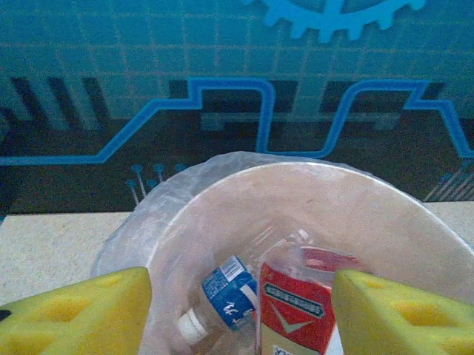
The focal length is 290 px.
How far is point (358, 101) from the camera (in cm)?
42.1
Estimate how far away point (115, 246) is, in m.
0.188
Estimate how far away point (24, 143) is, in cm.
43.4
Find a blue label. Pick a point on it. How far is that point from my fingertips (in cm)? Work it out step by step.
Where the fingertips would meet: at (240, 282), depth ≈ 9.3 cm
Blue label: at (226, 286), depth ≈ 27.3 cm
Forward = object depth - fingertip depth = 27.3 - 9.3 = 18.0 cm
Right of the fingertips ≈ -1.1 cm
Down from the fingertips ≈ 7.0 cm
Straight-line distance = √(forward² + right² + down²) = √(18.0² + (-1.1)² + 7.0²) = 19.3 cm
